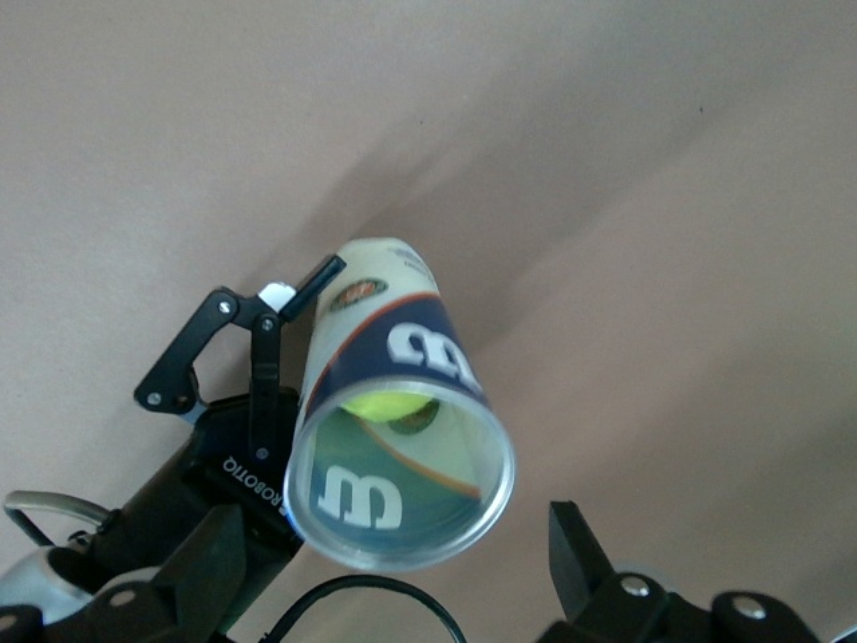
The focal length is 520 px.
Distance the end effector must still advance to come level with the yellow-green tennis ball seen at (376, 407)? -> 3.9 centimeters
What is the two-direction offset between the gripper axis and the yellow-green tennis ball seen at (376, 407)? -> 1.0 centimeters to the left, 2.3 centimeters up
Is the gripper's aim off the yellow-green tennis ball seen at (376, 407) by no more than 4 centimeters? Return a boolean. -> true
